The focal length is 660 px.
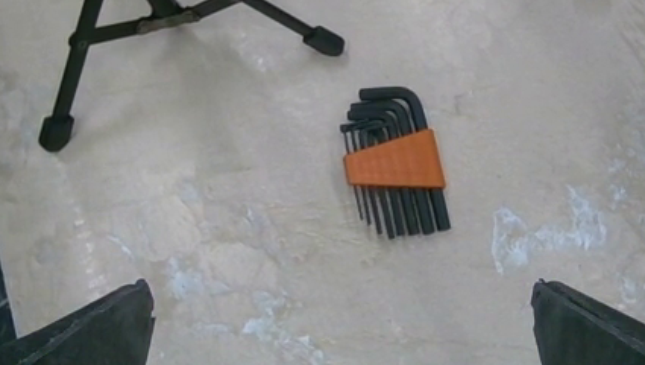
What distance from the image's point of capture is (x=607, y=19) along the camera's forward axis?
358mm

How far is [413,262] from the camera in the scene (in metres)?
0.329

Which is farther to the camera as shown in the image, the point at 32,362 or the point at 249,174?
the point at 249,174

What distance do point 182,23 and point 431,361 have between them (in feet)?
0.731

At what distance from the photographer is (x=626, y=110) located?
1.118 feet

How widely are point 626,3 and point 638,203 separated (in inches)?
4.63

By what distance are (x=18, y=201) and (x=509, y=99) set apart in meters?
0.270

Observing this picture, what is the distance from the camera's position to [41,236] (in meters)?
0.355

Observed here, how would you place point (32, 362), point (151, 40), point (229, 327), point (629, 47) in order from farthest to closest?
point (151, 40) → point (629, 47) → point (229, 327) → point (32, 362)

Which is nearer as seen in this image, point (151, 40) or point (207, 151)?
point (207, 151)

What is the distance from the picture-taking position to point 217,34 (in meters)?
0.382

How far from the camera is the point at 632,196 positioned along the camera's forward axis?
32.7 cm

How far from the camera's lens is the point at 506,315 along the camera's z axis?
316 millimetres

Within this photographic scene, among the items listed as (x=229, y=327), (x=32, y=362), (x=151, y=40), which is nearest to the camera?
(x=32, y=362)

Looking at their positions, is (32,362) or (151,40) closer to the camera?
(32,362)

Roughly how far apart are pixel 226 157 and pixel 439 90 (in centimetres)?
12.1

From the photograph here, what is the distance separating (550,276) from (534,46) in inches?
5.00

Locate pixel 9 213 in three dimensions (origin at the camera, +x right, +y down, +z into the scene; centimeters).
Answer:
(-16.7, 1.6, 36.2)

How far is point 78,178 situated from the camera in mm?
363

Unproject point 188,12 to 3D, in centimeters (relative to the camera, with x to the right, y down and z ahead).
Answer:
(-7.2, -9.2, 35.7)

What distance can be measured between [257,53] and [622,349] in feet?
0.997

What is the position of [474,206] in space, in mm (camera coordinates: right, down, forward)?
(78, 12, 334)

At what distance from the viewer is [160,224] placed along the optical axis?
35.0 cm
